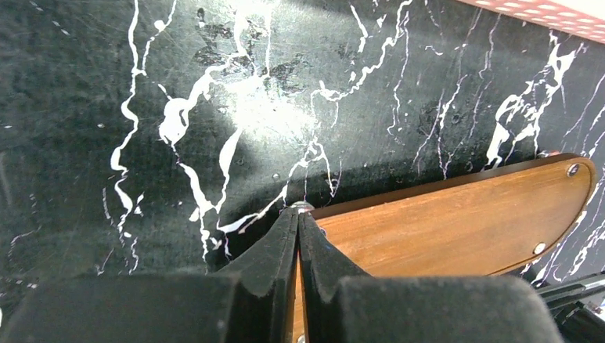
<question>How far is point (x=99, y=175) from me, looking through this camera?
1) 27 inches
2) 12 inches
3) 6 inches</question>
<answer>3</answer>
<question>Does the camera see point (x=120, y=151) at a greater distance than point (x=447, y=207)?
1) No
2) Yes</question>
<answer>1</answer>
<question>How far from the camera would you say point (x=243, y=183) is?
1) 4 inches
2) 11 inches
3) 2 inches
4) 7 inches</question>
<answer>4</answer>
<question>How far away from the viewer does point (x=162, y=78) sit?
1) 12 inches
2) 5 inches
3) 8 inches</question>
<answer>2</answer>
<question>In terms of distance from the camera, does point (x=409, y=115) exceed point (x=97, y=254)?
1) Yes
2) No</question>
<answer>1</answer>
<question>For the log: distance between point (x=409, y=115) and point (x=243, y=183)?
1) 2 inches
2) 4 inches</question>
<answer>2</answer>
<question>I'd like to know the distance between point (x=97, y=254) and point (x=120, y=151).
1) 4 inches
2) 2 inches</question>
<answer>2</answer>
